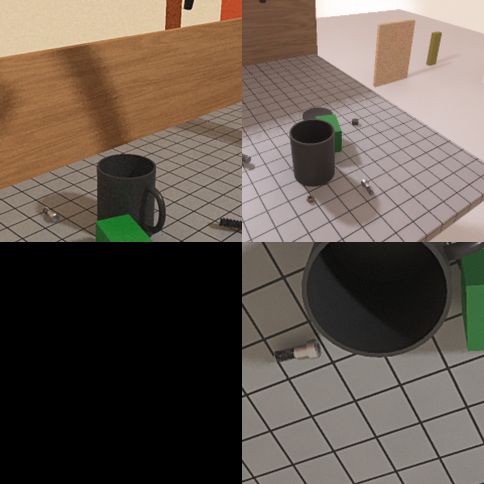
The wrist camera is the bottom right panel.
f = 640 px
Range to the point at (268, 480)? (Unit: centimetres)
59.6 cm from the camera.
depth from camera for the point at (361, 297)
(Unit: centimetres)
44.6 cm, roughly.
How far off is the bolt seen at (299, 352) from whoever took this picture? (Unit: centimetres)
I'd estimate 50.4 cm.
Find the distance between the mug seen at (387, 267) and the camera. (Unit: centimetres)
Maybe 46.8 cm.
Please compare the point at (390, 245) and the point at (303, 458) and say which is nearer to the camera.
Going with the point at (390, 245).
Please give distance of the bolt seen at (299, 352) from the point at (275, 281). (Unit: centimetres)
That's roughly 6.0 cm.
